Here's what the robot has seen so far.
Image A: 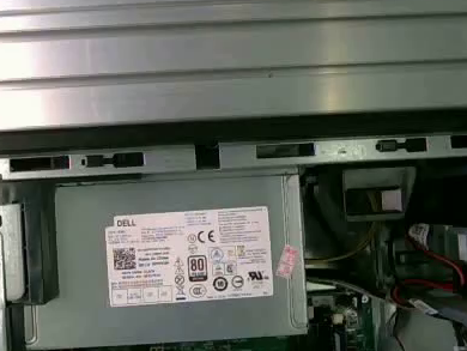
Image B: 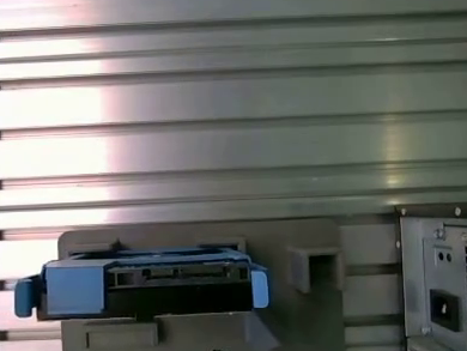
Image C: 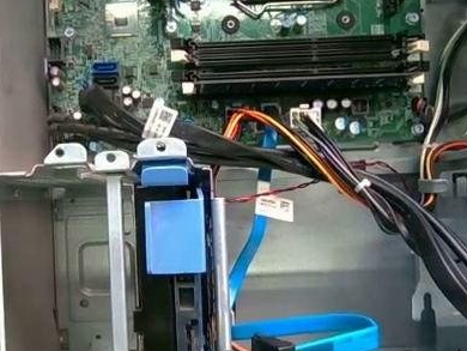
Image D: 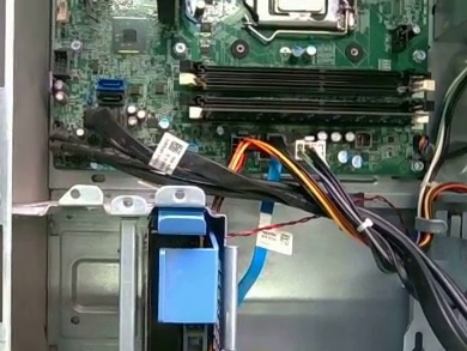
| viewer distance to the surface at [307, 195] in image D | 268mm |
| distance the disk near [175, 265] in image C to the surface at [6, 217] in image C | 109mm |
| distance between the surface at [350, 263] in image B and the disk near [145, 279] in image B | 214mm |
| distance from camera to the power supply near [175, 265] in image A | 219mm |
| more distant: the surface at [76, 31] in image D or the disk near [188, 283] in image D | The surface at [76, 31] in image D |
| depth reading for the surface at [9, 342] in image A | 196mm |
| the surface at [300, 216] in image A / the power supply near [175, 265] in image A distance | 64mm |
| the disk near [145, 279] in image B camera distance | 214mm |
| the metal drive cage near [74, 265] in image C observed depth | 308mm |
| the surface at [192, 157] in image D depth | 233mm |
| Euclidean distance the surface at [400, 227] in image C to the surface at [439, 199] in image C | 56mm |
